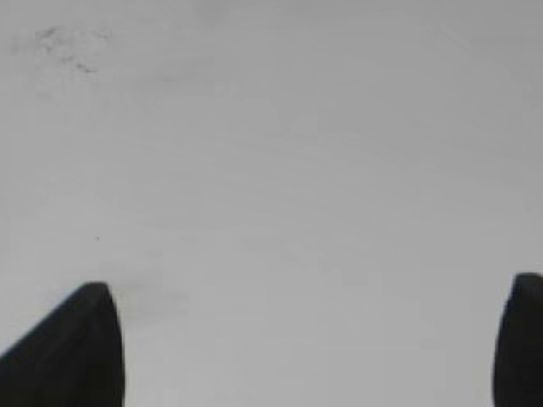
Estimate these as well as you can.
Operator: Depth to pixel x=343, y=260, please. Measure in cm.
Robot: 38.2
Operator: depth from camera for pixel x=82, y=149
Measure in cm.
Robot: 43.2
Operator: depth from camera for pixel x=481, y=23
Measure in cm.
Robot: 47.4
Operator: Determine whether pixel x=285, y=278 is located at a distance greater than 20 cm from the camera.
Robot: yes
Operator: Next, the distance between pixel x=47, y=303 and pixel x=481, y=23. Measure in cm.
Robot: 29.7
